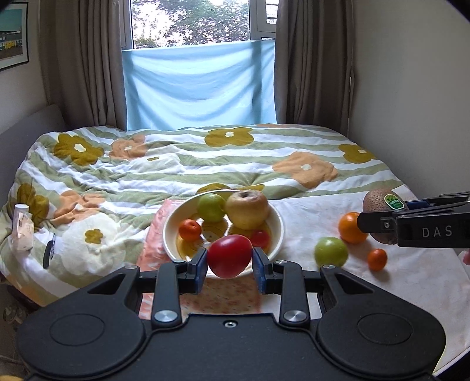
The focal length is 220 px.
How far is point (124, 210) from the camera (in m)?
0.751
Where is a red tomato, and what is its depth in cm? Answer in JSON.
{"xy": [229, 256], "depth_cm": 13.3}
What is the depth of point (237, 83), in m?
1.413
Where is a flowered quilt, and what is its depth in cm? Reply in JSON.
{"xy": [95, 187], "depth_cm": 85.9}
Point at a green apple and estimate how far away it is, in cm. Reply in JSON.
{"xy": [211, 204], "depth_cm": 37.3}
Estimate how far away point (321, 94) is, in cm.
132.1
